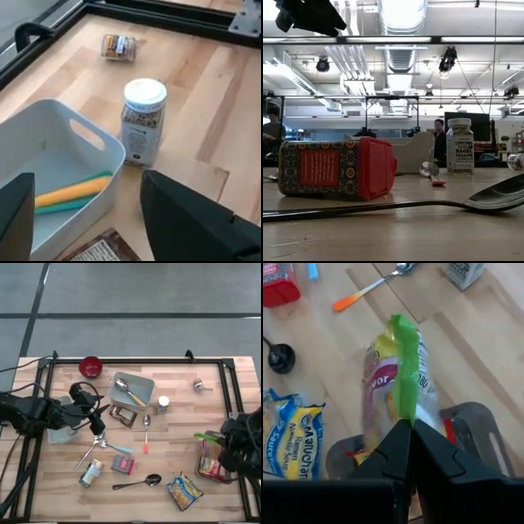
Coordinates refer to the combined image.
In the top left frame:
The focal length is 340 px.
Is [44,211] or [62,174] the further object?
[62,174]

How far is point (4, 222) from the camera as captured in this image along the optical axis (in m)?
0.068

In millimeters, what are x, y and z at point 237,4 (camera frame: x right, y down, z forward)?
(204, -248, 726)

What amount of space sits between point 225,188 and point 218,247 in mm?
372

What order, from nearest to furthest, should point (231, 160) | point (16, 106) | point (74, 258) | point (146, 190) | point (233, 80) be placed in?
1. point (146, 190)
2. point (74, 258)
3. point (231, 160)
4. point (16, 106)
5. point (233, 80)

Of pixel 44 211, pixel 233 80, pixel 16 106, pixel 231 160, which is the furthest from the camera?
pixel 233 80

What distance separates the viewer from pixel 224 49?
0.630 metres

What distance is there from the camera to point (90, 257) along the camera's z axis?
350 mm

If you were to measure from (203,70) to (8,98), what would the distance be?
0.317 m

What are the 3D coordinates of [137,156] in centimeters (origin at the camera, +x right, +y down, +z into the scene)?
(0.7, 3.2, 42.6)

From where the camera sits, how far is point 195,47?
0.632 m

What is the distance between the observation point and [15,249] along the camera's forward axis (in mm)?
74

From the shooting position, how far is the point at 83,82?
556mm

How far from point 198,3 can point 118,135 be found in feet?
1.299

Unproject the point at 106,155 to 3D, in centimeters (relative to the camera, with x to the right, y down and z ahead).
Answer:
(-2.9, 2.8, 38.7)

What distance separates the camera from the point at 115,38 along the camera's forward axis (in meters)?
0.577

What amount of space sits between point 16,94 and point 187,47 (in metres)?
0.312

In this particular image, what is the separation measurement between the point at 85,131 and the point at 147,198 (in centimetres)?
37.6

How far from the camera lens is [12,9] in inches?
99.46

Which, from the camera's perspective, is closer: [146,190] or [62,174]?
[146,190]

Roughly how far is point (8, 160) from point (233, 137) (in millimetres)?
292

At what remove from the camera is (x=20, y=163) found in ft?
1.384

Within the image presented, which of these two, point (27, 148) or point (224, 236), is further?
point (27, 148)
